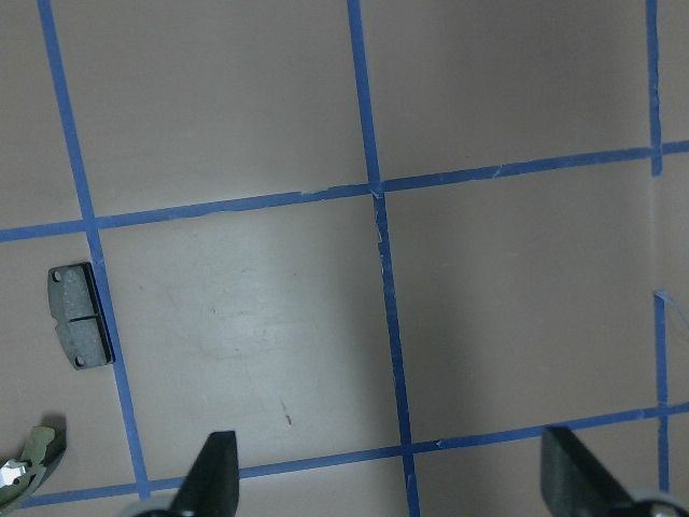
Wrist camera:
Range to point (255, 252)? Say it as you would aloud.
four hundred twenty-six millimetres
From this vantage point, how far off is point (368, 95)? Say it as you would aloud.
four hundred eleven millimetres
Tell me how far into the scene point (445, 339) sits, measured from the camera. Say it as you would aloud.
four hundred forty-five millimetres
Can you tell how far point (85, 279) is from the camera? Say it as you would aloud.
four hundred thirteen millimetres
